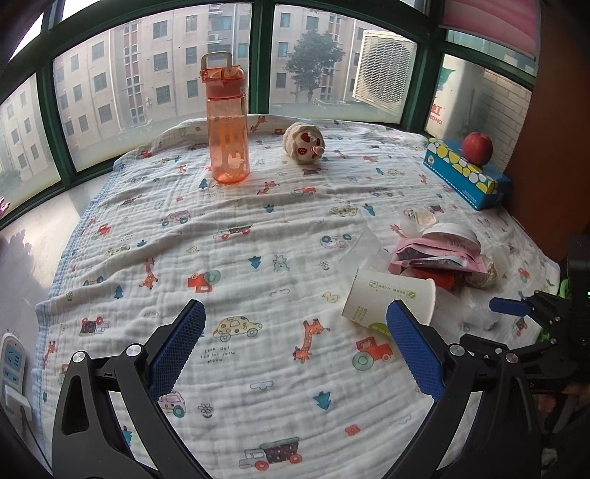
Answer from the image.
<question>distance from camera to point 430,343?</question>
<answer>About 7.1cm</answer>
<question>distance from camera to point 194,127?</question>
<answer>About 48.8cm</answer>
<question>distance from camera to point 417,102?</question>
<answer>About 67.3cm</answer>
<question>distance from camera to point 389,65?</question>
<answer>About 58.6cm</answer>
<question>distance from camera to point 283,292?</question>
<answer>About 25.1cm</answer>
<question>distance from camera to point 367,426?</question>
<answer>About 14.7cm</answer>
